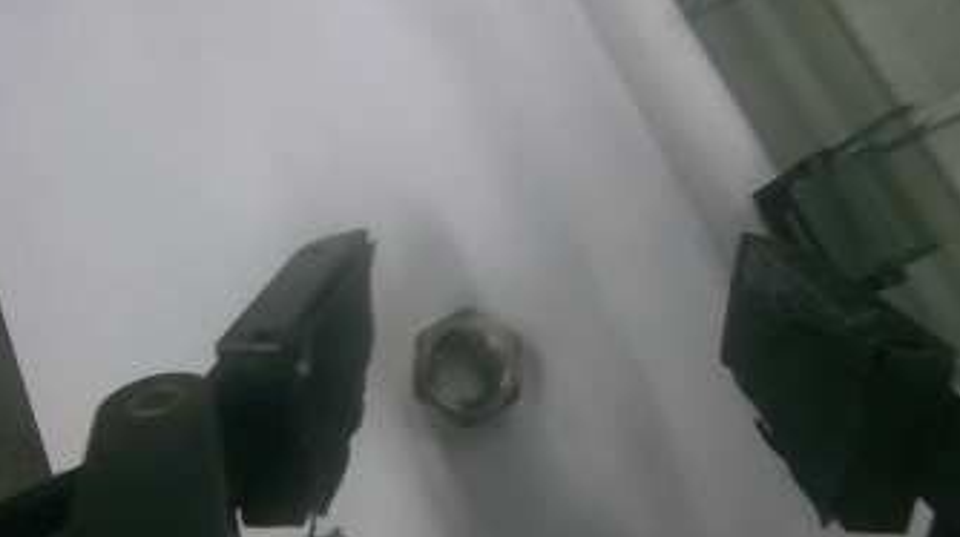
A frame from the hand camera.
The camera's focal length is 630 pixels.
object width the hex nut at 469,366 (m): 0.021
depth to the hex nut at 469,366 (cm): 13.0
